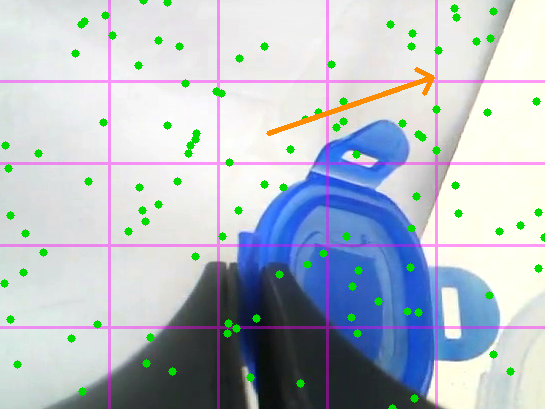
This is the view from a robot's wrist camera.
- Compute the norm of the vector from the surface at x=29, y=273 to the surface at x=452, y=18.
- 424 mm
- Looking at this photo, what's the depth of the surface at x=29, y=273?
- 348 mm
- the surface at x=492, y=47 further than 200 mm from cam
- Yes
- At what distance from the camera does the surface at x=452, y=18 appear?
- 471 mm
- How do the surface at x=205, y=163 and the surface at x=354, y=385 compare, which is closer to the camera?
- The surface at x=354, y=385
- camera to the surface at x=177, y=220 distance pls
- 389 mm
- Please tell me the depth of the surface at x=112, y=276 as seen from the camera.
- 372 mm
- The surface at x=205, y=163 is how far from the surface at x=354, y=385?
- 337 mm
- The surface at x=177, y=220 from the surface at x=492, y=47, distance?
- 340 mm
